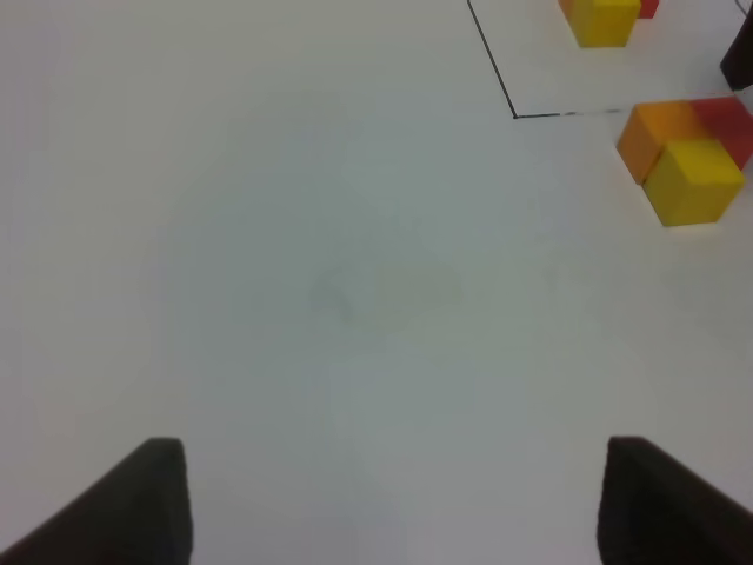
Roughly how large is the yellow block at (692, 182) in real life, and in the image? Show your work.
Actual span ≈ 6.2 cm
Edge pixels: (645, 185), (743, 179)
Span in pixels = √((743 - 645)² + (185 - 179)²) = 98 px
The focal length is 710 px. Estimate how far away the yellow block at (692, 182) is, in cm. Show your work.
Depth = focal length · actual span / span in pixels = 710 · 6.2 / 98 = 44.9 cm
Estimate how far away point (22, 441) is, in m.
0.374
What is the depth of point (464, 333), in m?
0.425
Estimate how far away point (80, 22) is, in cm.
59.1
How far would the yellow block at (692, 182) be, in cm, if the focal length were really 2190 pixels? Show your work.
Depth = focal length · actual span / span in pixels = 2190 · 6.2 / 98 = 138.6 cm
